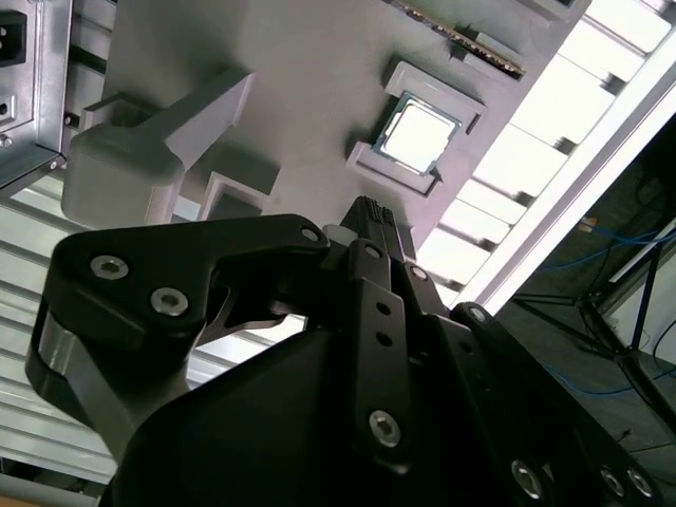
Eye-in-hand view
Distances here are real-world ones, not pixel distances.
Operator: What's the length of the vector from the spot at (x=154, y=72) to the spot at (x=630, y=317)? No need to be exact.
Robot: around 1.40m
Operator: Give the range difference of the spot at (x=111, y=87) relative to the spot at (x=63, y=348). No need to be exact.
Robot: around 0.16m
Operator: How far is the spot at (x=154, y=72) from where the picture was taken? No need to be exact.
Robot: around 0.23m
Operator: What's the depth of the spot at (x=394, y=39) in this frame? No need to be exact.
Robot: around 0.22m
Operator: Length of the straight line joining the spot at (x=556, y=236) and the spot at (x=618, y=221)? No need to be exact.
Robot: around 1.16m
